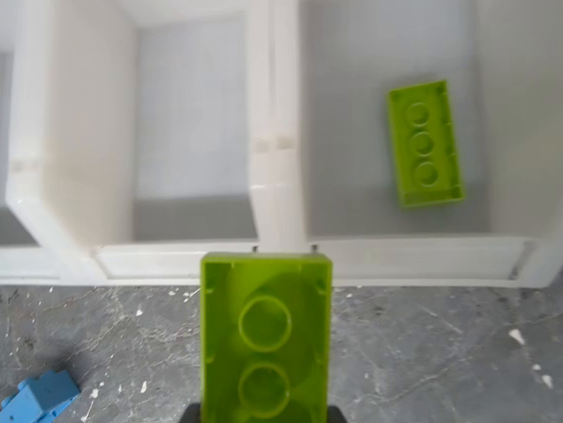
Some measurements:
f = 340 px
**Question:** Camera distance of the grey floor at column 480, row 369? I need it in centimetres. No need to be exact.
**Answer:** 19 cm, roughly.

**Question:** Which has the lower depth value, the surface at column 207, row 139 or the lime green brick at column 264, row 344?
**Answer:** The lime green brick at column 264, row 344, by the look of it.

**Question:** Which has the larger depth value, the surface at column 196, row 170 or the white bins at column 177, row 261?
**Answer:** I think the surface at column 196, row 170.

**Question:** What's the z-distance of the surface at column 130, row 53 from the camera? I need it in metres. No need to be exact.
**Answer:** Roughly 0.23 m.

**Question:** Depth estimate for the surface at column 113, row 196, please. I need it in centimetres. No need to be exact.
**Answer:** Close to 20 cm.

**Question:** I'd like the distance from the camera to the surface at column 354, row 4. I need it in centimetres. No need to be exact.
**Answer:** I'd say 22 cm.

